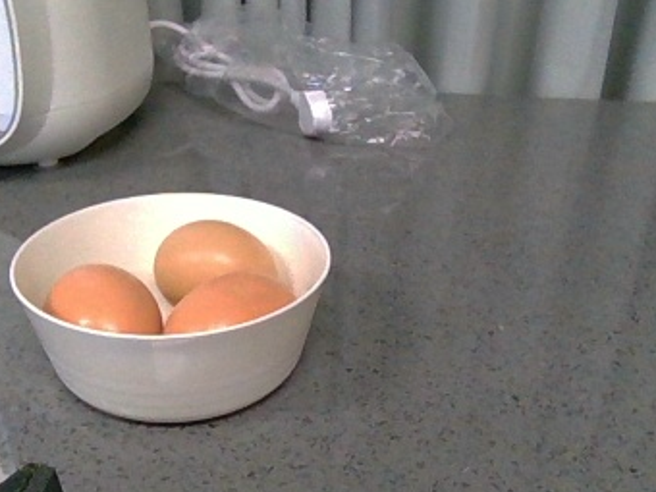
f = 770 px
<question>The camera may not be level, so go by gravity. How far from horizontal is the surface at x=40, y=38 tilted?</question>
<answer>Roughly 88 deg</answer>
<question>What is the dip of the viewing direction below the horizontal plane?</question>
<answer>Roughly 26 deg</answer>
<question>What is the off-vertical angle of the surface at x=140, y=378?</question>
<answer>Roughly 14 deg</answer>
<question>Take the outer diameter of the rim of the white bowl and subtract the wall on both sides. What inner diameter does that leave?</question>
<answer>Roughly 112 millimetres</answer>
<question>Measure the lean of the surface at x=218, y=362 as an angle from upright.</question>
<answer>Roughly 14 deg</answer>
